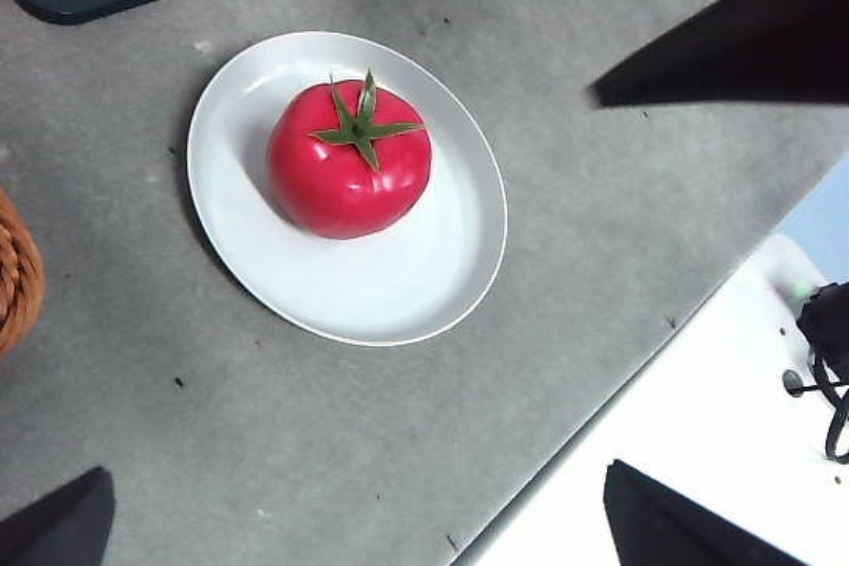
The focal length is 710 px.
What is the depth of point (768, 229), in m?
0.539
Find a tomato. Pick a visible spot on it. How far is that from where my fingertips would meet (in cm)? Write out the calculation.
Where the fingertips would meet: pixel (367, 482), depth ≈ 12.3 cm
Tomato: pixel (347, 164), depth ≈ 33.8 cm
Ahead = object depth - fingertip depth = 33.8 - 12.3 = 21.5 cm
Right of the fingertips ≈ -0.8 cm
Down from the fingertips ≈ -10.0 cm
Straight-line distance = √(ahead² + right² + down²) = √(21.5² + (-0.8)² + (-10.0)²) = 23.7 cm
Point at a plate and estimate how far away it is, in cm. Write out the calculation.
Pixel: (392, 287)
Opposite edges: (223, 66), (468, 311)
Apparent size = √((468 - 223)² + (311 - 66)²) = 346 px
True size ≈ 18.8 cm
Depth = focal length × true size / apparent size = 710 × 18.8 / 346 = 38.6 cm
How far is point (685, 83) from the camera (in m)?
0.164
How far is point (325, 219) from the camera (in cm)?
35.1
